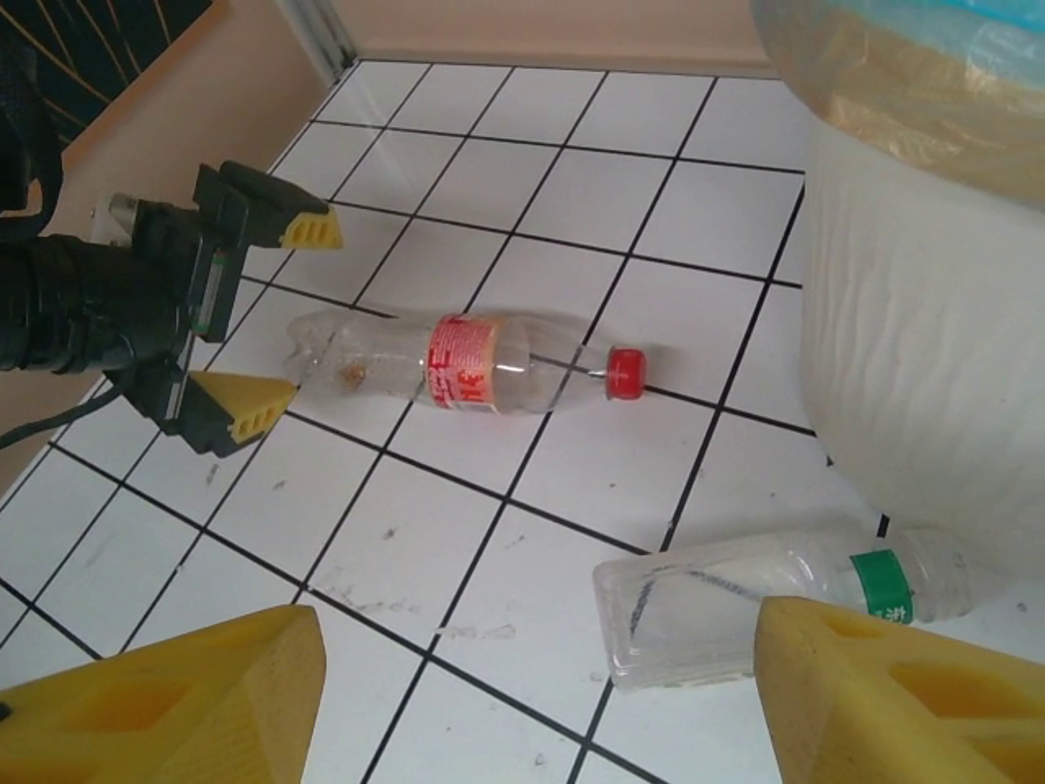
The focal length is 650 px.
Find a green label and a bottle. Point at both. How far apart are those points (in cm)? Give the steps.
Green label: at (887, 592), depth ≈ 27.7 cm
Bottle: at (466, 363), depth ≈ 38.5 cm
Difference in the image plane ≈ 21.8 cm
Depth difference = 38.5 - 27.7 = 10.8 cm
Straight-line distance = √(difference in the image plane² + depth difference²) = √(21.8² + 10.8²) = 24.3 cm
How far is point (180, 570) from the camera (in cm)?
44.0
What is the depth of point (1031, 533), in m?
0.26
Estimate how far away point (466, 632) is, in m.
0.36
